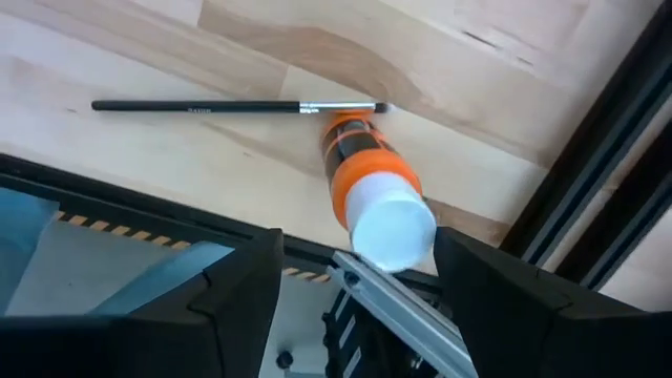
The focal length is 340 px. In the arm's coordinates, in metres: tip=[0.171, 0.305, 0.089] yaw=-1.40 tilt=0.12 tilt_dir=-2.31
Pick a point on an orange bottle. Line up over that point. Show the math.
Orange bottle: pixel (374, 194)
Going straight down, the gripper lands at: (367, 244)
Gap right in the picture ≈ 0.003 m
Gap up in the picture ≈ 0.015 m
Picture right, in the arm's axes = (cos(yaw), sin(yaw)) = (cos(-1.40), sin(-1.40)) = (0.170, -0.985)
Picture up, in the arm's axes = (-sin(yaw), cos(yaw)) = (0.985, 0.170)
Move = gap right × picture right + gap up × picture up = 0.003 × (0.170, -0.985) + 0.015 × (0.985, 0.170) = (0.015, 0.000) m
Goal = tip + move = (0.171, 0.305) + (0.015, 0.000) = (0.186, 0.305) m
Length of the move = √(0.015² + 0.000²) = 0.015 m
Already lined up (within 0.02 m)? 0.015 < 0.02, so yes
